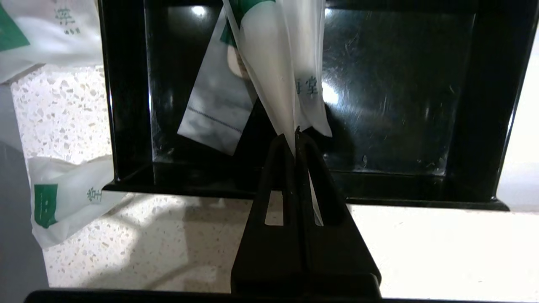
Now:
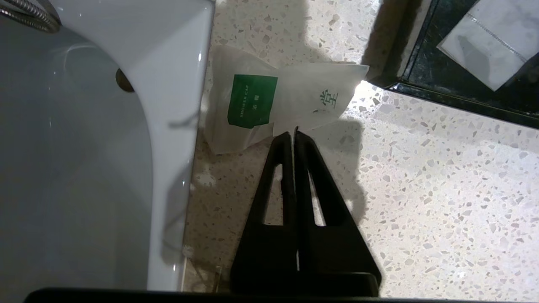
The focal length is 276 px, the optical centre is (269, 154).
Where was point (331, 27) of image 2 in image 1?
hidden
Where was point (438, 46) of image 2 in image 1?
[177, 132]
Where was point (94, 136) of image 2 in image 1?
hidden
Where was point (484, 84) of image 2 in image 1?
[221, 152]
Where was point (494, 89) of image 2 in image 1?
[232, 154]
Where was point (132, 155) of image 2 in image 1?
hidden
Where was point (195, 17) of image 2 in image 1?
hidden
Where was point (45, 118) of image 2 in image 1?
out of view
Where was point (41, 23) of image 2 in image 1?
out of view
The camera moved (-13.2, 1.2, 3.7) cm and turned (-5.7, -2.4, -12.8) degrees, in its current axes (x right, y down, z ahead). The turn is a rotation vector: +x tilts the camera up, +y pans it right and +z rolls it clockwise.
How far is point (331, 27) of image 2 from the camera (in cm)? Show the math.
Match in image 1: hidden, so can't triangulate
Depth ≈ 16.0 cm
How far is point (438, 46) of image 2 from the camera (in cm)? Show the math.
Match in image 1: (177, 132)
Lens distortion: small
Without the rotation = (177, 132) rotated by (5.7, 2.4, 12.8) degrees = (198, 86)
Shift in x = 198 - 438 = -240 px
Pixels from centre = 198 - 269 = -71 px
Depth = (focal length * move right - pixels from centre * move ahead) / shift = (276 * (-13.2) - (-71) * 3.7) / (-240) = (-3643.2 - (-262.7)) / (-240) = -3380.5 / (-240) = 14.1 cm
